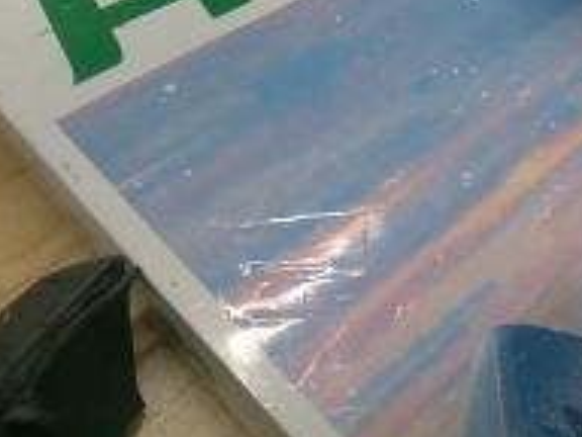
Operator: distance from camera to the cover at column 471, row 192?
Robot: roughly 11.2 cm
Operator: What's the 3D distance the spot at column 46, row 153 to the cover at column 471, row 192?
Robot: roughly 6.9 cm
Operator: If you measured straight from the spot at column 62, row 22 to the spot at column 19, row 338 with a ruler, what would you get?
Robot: roughly 6.7 cm
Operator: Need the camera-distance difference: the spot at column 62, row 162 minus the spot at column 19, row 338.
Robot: roughly 3.5 cm
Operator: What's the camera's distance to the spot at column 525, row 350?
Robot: roughly 9.9 cm
